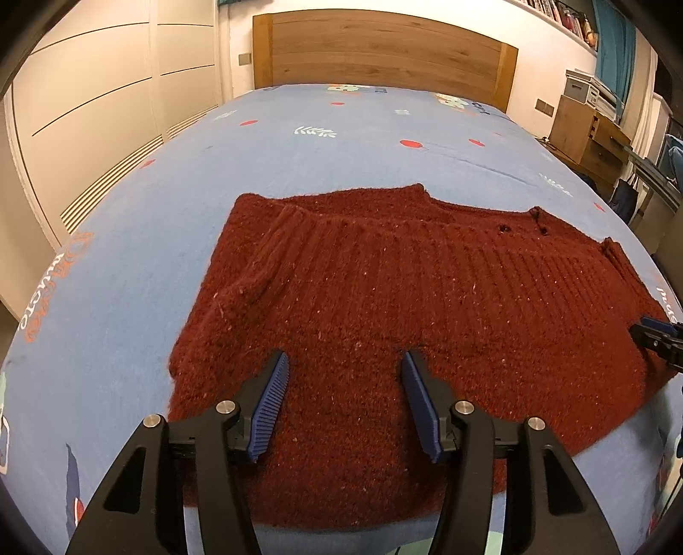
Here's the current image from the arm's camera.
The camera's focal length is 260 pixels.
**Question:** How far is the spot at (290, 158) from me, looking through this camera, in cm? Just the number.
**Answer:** 37.2

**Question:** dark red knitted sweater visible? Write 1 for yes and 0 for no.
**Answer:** 1

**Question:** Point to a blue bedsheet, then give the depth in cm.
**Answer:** (299, 162), 36.2cm

